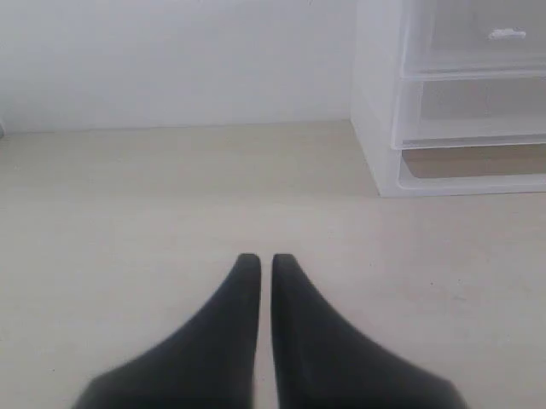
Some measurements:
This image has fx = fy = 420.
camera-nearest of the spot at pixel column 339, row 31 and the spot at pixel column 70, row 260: The spot at pixel column 70, row 260
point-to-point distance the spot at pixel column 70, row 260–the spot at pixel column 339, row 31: 46 centimeters
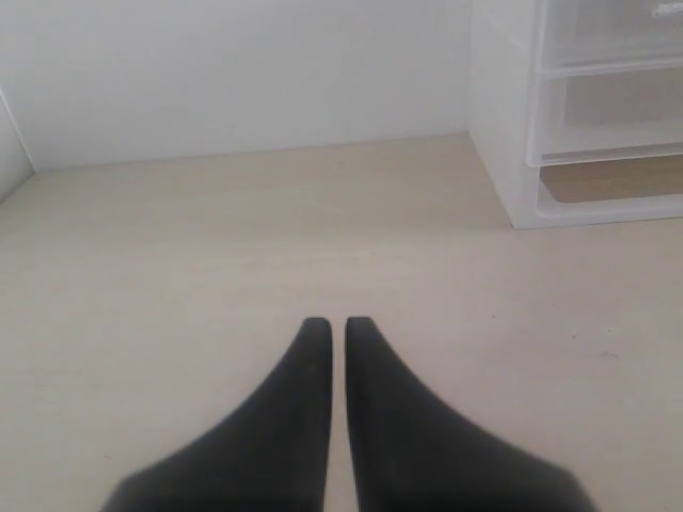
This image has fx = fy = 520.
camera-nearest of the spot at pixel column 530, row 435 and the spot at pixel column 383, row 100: The spot at pixel column 530, row 435
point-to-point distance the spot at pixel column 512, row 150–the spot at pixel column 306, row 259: 21 centimeters
